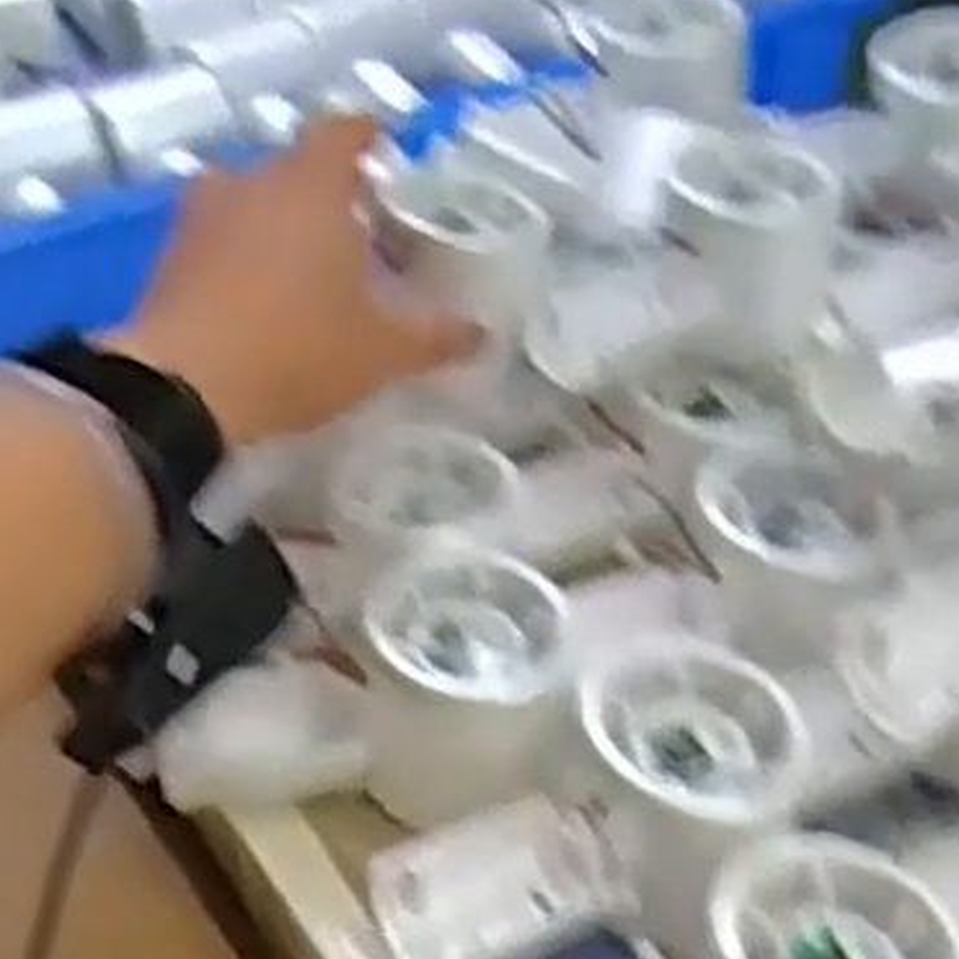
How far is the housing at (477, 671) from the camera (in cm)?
49.6
